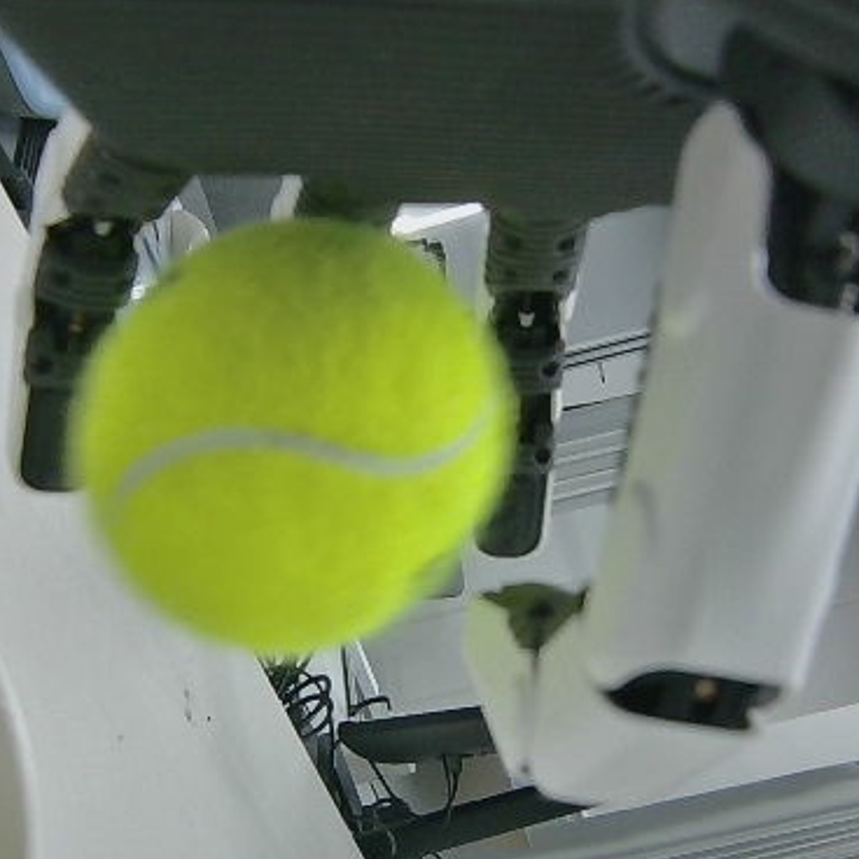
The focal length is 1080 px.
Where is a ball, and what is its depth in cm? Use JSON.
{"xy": [290, 433], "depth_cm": 11.8}
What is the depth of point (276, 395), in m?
0.12
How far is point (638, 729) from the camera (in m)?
0.10
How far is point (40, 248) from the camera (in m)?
0.15
